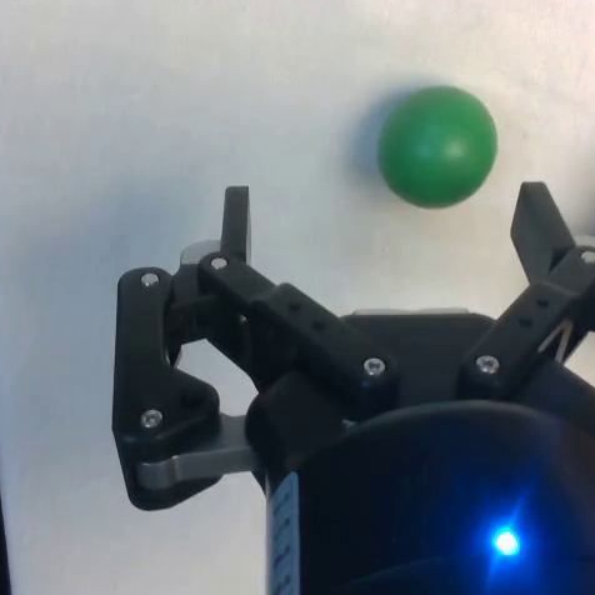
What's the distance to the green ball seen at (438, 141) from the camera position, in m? 0.26 meters
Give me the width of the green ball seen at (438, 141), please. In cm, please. 4 centimeters
